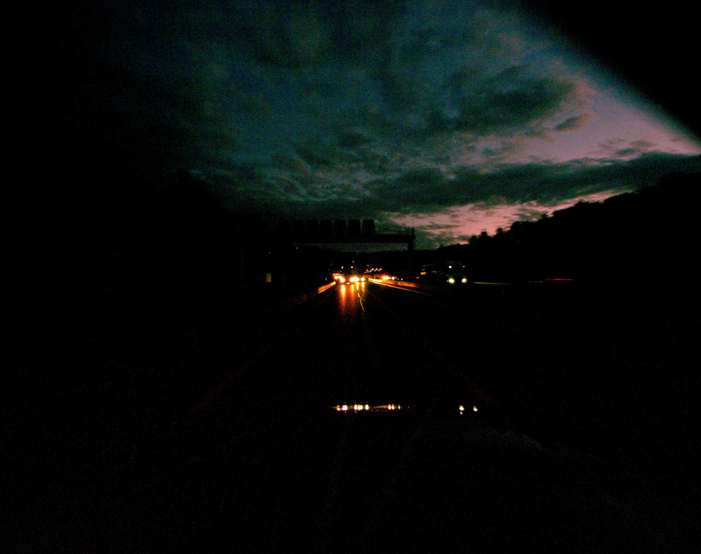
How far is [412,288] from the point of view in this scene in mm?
21903

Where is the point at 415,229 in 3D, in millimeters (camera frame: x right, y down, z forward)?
(7966, -6310, 30805)

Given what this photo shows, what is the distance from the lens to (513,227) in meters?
61.0

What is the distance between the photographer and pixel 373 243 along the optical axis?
3131 cm

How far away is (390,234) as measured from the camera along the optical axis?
30.7m

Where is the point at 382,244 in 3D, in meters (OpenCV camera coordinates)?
(3.80, -4.47, 30.96)

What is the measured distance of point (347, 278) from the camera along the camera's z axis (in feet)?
158

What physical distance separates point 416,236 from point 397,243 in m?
2.42

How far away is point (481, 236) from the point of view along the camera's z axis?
228 ft

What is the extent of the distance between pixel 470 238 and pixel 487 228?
7.68 metres

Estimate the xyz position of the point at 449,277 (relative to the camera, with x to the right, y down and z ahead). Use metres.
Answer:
(15.51, -0.39, 39.16)

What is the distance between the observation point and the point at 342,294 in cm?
2119

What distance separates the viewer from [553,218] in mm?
49119

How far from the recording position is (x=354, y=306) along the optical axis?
42.9 ft
